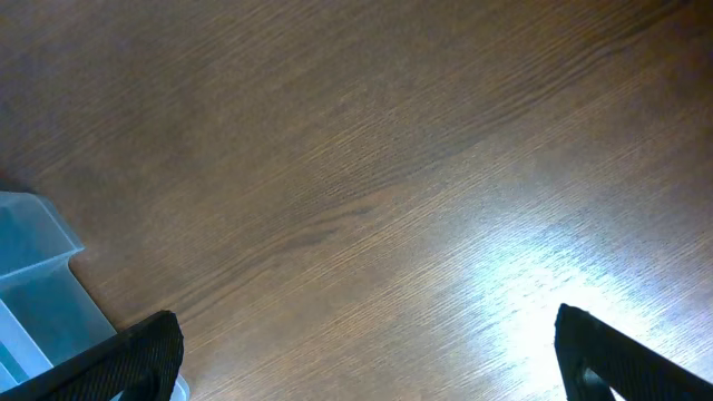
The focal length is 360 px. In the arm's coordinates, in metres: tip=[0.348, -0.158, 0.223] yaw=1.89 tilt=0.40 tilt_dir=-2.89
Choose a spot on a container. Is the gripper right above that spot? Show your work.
Container: at (56, 324)
Where the gripper would land: (346, 229)
Error right in the picture ≈ -0.233 m
Error up in the picture ≈ -0.075 m
Picture right, in the arm's axes = (cos(yaw), sin(yaw)) = (cos(1.89), sin(1.89)) = (-0.314, 0.949)
Picture up, in the arm's axes = (-sin(yaw), cos(yaw)) = (-0.949, -0.314)
Move = error right × picture right + error up × picture up = -0.233 × (-0.314, 0.949) + (-0.075) × (-0.949, -0.314) = (0.144, -0.198) m
Target = tip + move = (0.348, -0.158) + (0.144, -0.198) = (0.492, -0.356) m
Distance to move = √(0.144² + (-0.198)²) = 0.245 m
Lined up (within 0.02 m)? 0.245 ≥ 0.02, so no
